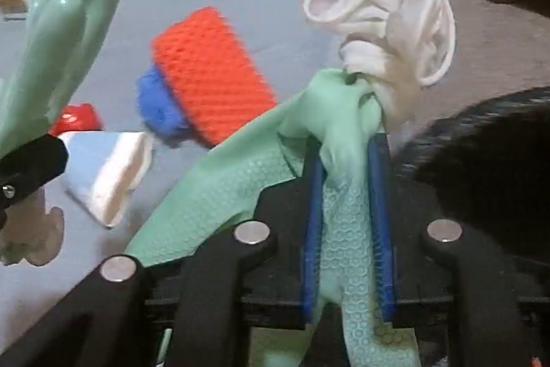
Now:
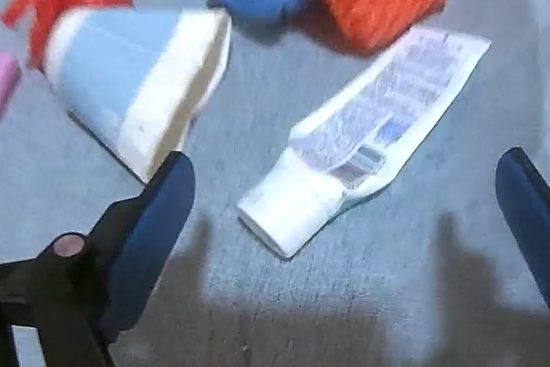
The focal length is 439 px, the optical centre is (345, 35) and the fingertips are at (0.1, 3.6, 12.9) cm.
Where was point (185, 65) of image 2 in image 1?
[120, 164]
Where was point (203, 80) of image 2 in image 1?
[132, 171]
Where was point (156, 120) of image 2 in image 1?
[106, 193]
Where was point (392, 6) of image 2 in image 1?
[235, 124]
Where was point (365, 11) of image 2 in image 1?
[216, 128]
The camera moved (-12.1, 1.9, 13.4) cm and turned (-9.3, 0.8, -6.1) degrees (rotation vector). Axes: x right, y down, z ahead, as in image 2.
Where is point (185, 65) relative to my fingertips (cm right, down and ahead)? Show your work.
Same point in image 1: (120, 164)
Lens distortion: too large to triangulate
Depth by eye ≈ 17.7 cm
Right of the camera ≈ -6.8 cm
Down from the camera ≈ 1.2 cm
Offset = (right, down, depth) - fingertips = (-6.8, 1.2, 17.7) - (0.1, 3.6, 12.9) = (-6.9, -2.4, 4.8) cm
Would closing now pinch that exact spot? no
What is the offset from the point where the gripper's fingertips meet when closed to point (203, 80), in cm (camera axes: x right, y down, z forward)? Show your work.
Same point in image 1: (132, 171)
Lens distortion: too large to triangulate
Depth by eye ≈ 18.8 cm
Right of the camera ≈ -6.4 cm
Down from the camera ≈ 2.0 cm
Offset = (right, down, depth) - fingertips = (-6.4, 2.0, 18.8) - (0.1, 3.6, 12.9) = (-6.5, -1.6, 5.9) cm
Would closing now pinch that exact spot? no
